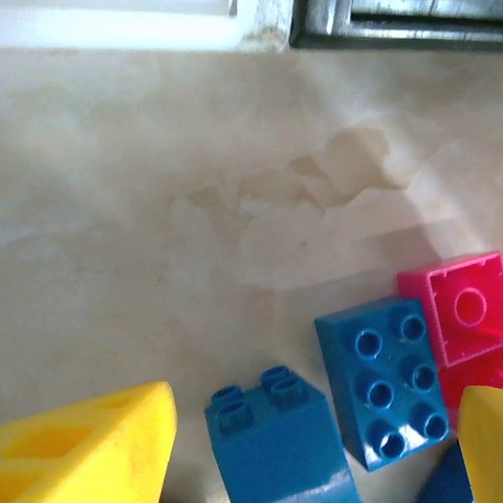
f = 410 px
[request] To sit in the horizontal centre of the image, should the blue lego at x=375, y=346 move right or left?
[reply] left
[request] Tell me if the fingertips are on the left or right side of the blue brick at x=272, y=432 as seen in the image.
[reply] right
[request] In the image, does the blue lego at x=375, y=346 appear up or down from the blue brick at x=272, y=432?
[reply] up
